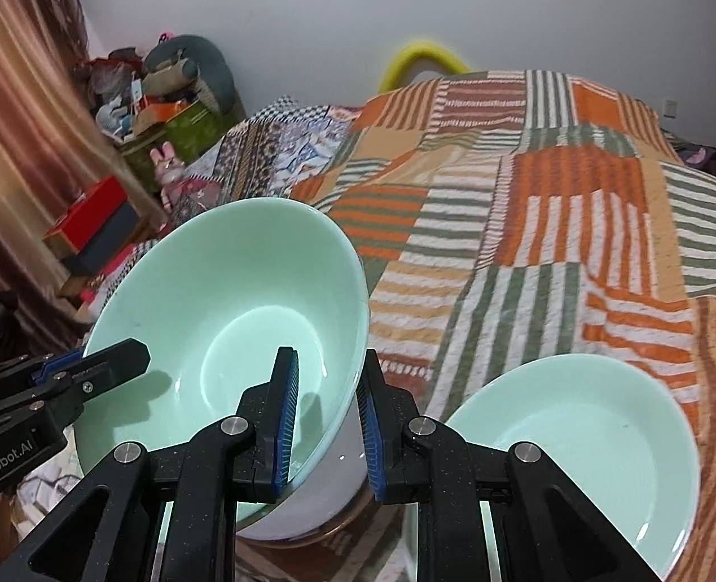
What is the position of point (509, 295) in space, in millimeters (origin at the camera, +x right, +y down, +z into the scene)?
(119, 4, 256)

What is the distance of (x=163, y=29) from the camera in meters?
1.188

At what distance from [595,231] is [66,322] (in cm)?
174.8

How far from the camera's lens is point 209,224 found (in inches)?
6.20

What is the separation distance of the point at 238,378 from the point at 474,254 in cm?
24.2

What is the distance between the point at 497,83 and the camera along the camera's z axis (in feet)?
2.014

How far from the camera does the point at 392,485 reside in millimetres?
67

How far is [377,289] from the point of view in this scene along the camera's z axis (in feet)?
1.069

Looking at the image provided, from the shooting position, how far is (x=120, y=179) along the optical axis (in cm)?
131.0

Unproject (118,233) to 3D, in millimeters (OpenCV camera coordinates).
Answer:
(-709, -166, 854)

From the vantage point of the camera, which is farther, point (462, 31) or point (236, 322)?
point (462, 31)

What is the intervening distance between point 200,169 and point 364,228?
0.700 meters

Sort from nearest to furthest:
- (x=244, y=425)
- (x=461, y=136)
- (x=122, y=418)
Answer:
(x=244, y=425) → (x=122, y=418) → (x=461, y=136)

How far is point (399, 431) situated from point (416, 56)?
1524 mm

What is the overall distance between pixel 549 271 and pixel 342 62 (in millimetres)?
1455

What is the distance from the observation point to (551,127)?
0.505 meters

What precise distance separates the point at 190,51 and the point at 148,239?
0.996 m

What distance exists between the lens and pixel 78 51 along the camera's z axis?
42.64 inches

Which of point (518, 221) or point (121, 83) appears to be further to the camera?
point (121, 83)

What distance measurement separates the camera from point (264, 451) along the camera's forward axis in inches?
2.83

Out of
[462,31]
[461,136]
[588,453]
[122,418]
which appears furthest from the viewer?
[462,31]

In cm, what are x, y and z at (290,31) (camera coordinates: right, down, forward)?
(-26.6, -113.7, 120.5)

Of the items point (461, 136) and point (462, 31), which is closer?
point (461, 136)
